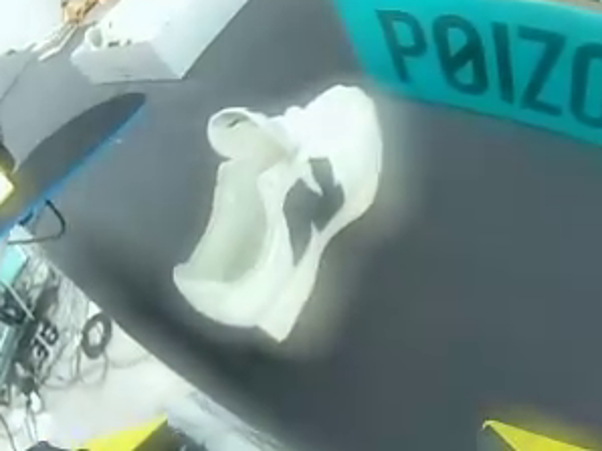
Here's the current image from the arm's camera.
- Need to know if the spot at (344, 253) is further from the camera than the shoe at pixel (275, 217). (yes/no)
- Yes.
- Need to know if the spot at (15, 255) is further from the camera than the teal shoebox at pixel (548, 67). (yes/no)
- Yes.
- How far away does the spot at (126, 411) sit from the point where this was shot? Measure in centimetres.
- 138.1cm.
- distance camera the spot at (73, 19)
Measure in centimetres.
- 423.9cm.
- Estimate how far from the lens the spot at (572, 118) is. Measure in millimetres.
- 350mm.
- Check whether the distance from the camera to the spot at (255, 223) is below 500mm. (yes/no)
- Yes.
